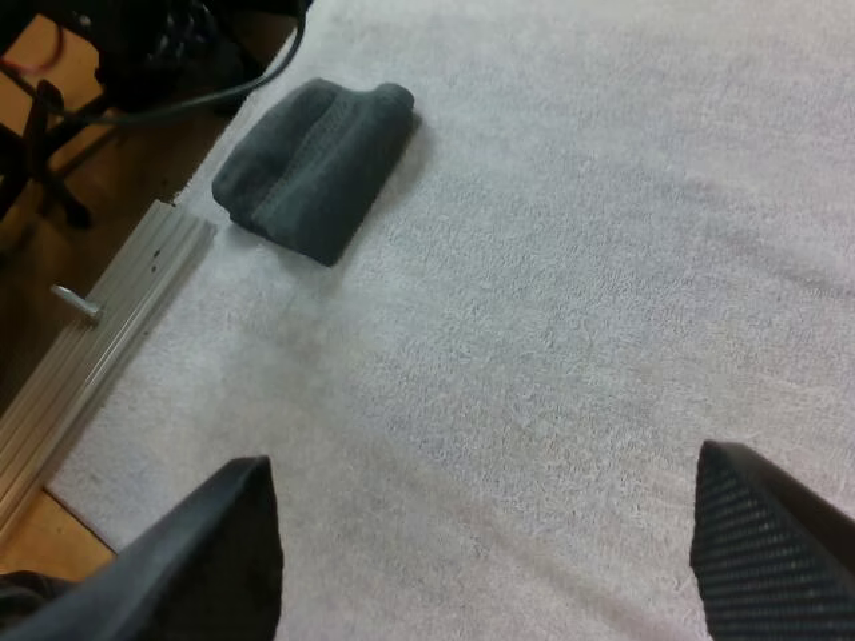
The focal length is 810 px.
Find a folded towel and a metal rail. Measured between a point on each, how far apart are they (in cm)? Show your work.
Folded towel: pixel (314, 166), depth ≈ 62.5 cm
Metal rail: pixel (94, 341), depth ≈ 68.8 cm
Offset in the image plane ≈ 23.6 cm
Depth offset = 68.8 − 62.5 = 6.3 cm
Straight-line distance = √(offset in the image plane² + depth offset²) = √(23.6² + 6.3²) = 24.4 cm
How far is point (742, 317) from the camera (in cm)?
47.9
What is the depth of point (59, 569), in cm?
60.9
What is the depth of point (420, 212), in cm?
62.0
